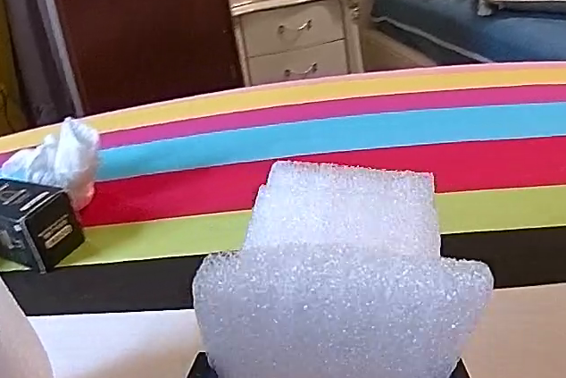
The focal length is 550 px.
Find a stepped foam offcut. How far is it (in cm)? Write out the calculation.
Position in the image: (342, 306)
Endpoints: (192, 291), (481, 316)
Span in the image = √((481 - 192)² + (316 - 291)²) = 290 px
Physical span ≈ 5.4 cm
Depth = focal length × physical span / span in the image = 550 × 5.4 / 290 = 10.2 cm
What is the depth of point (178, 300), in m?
0.260
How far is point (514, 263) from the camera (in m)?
0.250
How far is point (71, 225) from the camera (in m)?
0.315
